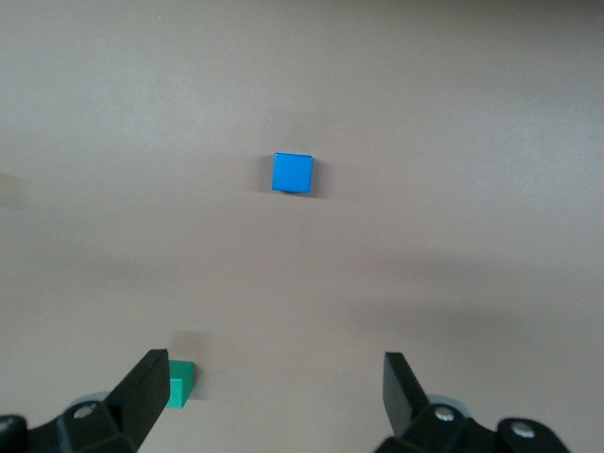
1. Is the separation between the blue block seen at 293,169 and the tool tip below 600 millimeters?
Yes
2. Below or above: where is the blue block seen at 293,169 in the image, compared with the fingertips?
Above
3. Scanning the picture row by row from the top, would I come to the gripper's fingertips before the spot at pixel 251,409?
Yes
